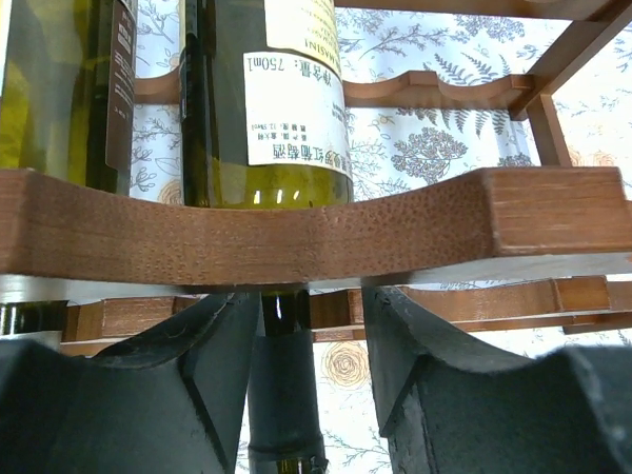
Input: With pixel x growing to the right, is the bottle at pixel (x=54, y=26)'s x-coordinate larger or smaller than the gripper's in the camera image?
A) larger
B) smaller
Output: B)
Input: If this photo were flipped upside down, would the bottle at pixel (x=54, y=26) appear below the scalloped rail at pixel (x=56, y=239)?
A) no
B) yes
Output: B)
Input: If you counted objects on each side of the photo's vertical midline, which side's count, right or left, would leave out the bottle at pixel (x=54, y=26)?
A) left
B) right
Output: B)
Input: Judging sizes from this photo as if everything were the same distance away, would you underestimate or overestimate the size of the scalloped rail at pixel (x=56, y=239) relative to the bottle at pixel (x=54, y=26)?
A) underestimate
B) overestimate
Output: B)
